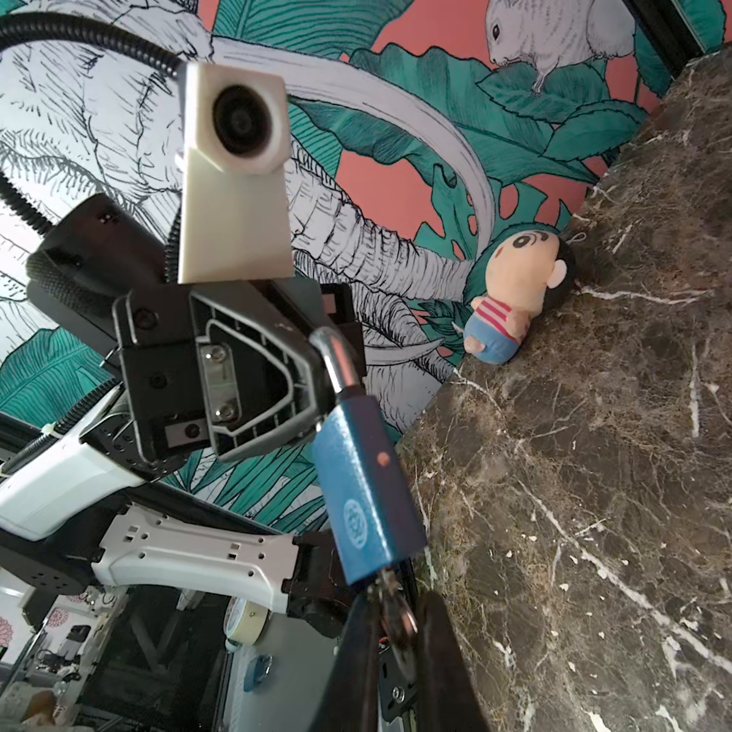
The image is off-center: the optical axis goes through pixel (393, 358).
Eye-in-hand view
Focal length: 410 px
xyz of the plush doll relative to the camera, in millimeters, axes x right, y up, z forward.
[168, 121, 502]
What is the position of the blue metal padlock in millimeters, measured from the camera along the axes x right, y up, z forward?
[-3, -30, 84]
